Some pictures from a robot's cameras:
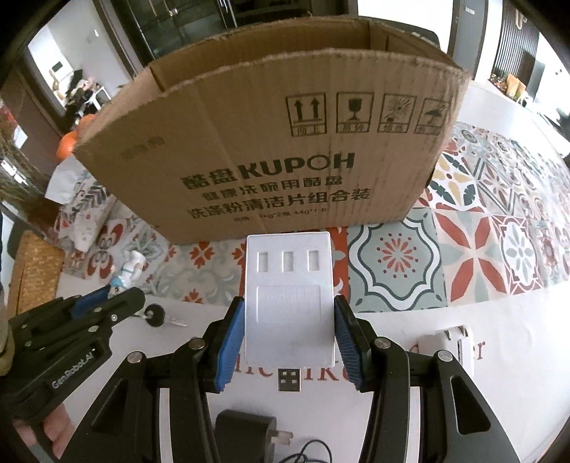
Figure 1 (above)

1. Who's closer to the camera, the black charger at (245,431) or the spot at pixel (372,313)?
the black charger at (245,431)
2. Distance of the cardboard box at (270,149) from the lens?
4.1 inches
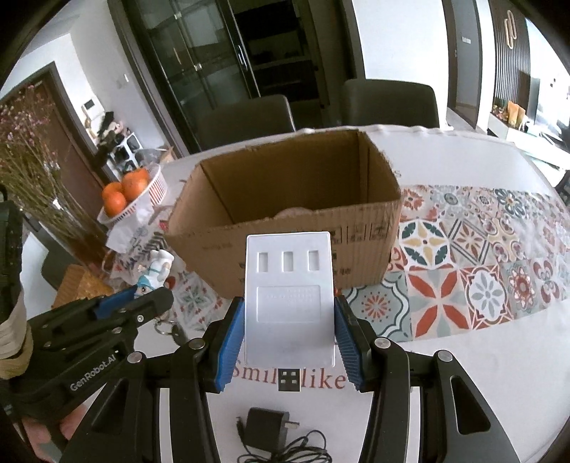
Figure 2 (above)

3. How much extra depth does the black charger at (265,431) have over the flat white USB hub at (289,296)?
2.4 inches
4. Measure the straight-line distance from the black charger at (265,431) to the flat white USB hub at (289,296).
7.3 inches
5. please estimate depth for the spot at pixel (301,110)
96.9 inches
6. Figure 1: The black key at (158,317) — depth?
6.9 inches
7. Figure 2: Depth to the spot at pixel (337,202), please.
13.5 inches
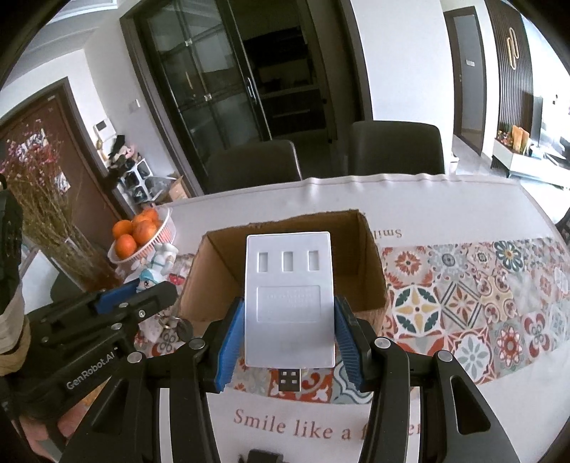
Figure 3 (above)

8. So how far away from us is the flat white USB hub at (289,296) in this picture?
4.3 inches
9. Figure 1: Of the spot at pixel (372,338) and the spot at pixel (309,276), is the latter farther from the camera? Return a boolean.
true
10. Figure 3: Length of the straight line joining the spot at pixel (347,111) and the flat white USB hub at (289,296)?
63.4 inches
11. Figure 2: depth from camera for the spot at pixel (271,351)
4.0 inches
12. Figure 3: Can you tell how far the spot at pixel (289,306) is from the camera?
4.3 inches
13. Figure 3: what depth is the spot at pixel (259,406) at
10.2 inches
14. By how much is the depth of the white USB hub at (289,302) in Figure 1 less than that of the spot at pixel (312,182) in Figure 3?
20.8 inches
